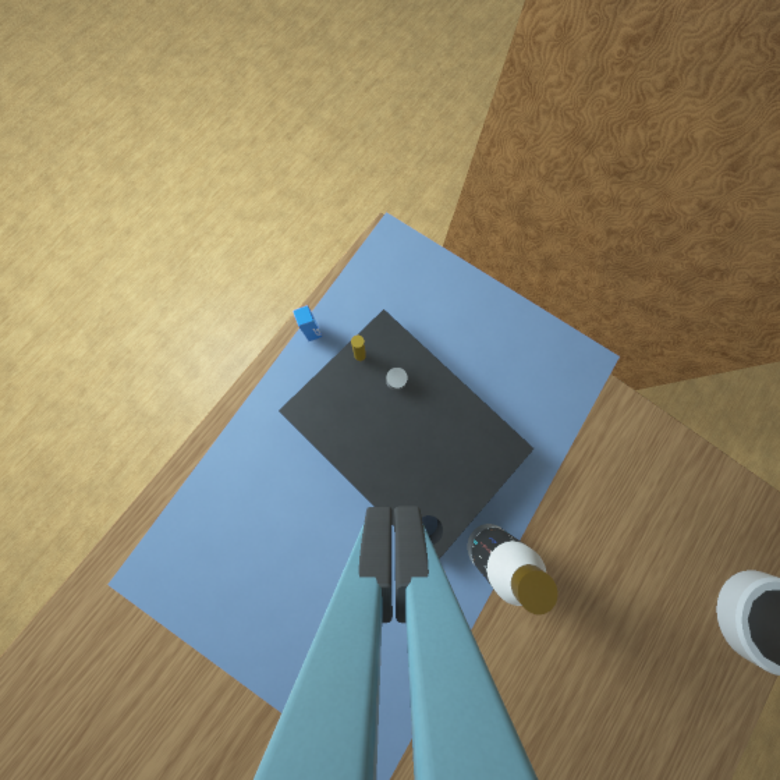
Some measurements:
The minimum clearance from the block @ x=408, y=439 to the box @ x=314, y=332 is 0.034 m.
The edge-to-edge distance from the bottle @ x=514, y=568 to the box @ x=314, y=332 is 0.269 m.
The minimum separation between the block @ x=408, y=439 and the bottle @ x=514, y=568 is 0.018 m.
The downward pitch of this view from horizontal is 81 degrees.
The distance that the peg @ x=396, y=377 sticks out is 0.016 m.
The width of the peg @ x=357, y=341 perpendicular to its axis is 0.012 m.
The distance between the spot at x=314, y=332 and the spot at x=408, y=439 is 0.152 m.
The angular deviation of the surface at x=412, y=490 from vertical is 90 degrees.
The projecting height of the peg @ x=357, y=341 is 0.049 m.
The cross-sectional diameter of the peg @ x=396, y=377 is 0.021 m.
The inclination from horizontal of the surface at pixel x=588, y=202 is 90 degrees.
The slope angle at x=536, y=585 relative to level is 0 degrees.
